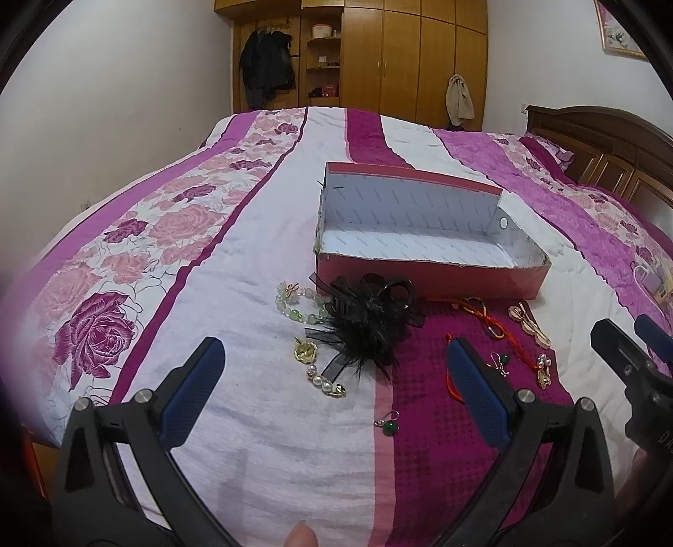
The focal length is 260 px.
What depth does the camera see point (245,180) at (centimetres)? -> 47.6 centimetres
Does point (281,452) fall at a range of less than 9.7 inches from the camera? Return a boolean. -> True
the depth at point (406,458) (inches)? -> 4.9 inches
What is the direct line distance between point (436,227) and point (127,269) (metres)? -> 0.430 metres
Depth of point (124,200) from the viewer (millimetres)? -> 439 millimetres
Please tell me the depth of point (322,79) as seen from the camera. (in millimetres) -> 2371 millimetres
